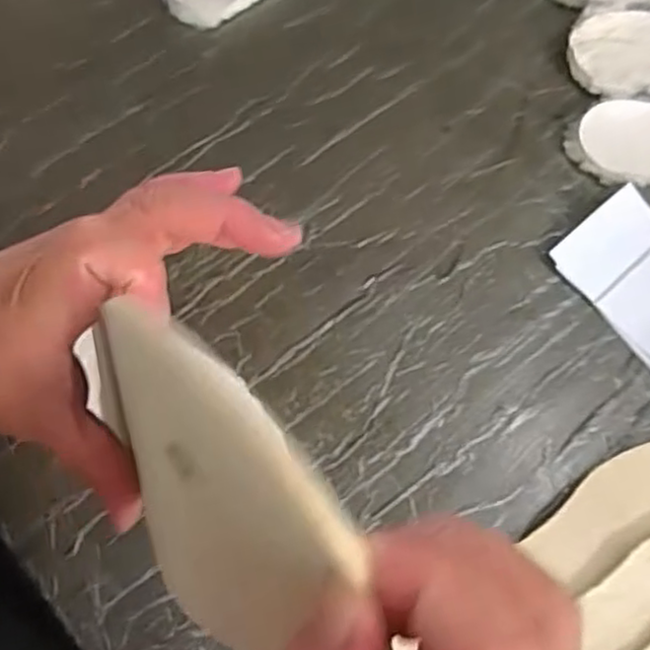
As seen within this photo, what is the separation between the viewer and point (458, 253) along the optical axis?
553mm

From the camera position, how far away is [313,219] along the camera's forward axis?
55.9 centimetres

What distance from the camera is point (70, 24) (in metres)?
0.59

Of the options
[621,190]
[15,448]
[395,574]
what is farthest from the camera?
[621,190]

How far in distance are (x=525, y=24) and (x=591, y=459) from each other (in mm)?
376

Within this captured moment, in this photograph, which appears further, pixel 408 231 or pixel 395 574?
pixel 408 231

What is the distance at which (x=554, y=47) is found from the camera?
0.60 metres

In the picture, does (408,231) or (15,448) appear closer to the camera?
(15,448)

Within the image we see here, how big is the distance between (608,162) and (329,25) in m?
0.26

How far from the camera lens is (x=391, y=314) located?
538 millimetres

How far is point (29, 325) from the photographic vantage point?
0.777ft

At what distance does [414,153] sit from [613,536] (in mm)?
325

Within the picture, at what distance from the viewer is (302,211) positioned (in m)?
0.56

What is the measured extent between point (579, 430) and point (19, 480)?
39.9 centimetres

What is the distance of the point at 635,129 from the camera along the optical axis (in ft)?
1.83

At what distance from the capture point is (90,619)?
1.521 ft

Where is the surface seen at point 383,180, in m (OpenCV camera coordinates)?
(0.048, -0.120, 0.572)

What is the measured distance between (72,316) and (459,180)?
0.40m

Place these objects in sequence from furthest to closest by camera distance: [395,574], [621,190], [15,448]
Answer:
[621,190], [15,448], [395,574]

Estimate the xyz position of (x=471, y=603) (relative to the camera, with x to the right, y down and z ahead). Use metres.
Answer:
(0.027, 0.050, 0.129)

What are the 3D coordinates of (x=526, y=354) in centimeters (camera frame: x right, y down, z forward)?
(15.2, 2.1, 53.0)

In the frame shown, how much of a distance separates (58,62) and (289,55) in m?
0.20
